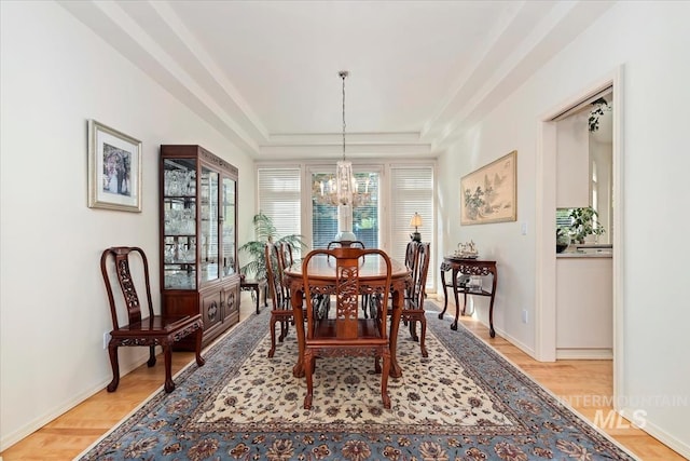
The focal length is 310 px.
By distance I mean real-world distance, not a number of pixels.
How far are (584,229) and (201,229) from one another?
3.92m

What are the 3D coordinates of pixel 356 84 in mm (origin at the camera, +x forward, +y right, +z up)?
(3578, 129, 1657)

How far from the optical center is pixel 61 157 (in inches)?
80.3

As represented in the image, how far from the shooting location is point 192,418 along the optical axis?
192cm

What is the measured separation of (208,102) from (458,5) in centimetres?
271

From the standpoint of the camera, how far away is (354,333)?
206 centimetres

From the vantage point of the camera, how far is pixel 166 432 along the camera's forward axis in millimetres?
1784

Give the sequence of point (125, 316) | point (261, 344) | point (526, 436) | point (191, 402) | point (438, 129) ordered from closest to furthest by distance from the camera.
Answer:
point (526, 436) < point (191, 402) < point (125, 316) < point (261, 344) < point (438, 129)

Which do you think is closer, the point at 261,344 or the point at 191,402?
the point at 191,402

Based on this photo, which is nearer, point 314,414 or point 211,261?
point 314,414

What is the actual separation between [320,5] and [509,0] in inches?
53.5

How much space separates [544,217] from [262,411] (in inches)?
108

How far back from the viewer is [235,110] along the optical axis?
13.1ft

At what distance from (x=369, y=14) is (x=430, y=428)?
2881 millimetres

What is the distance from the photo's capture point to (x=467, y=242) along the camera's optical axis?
14.9ft

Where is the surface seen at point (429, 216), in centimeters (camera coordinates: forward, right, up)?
(613, 165, 27)

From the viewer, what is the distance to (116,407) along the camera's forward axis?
6.80 feet

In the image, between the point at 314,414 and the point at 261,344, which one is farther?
the point at 261,344

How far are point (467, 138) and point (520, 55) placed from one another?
1929 mm

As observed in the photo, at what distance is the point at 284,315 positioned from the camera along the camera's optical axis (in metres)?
2.79

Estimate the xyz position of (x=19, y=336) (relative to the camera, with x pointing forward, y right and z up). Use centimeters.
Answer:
(176, -182, -59)

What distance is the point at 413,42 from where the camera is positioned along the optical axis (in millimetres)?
2795

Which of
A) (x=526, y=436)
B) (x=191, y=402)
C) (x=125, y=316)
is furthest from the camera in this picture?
(x=125, y=316)
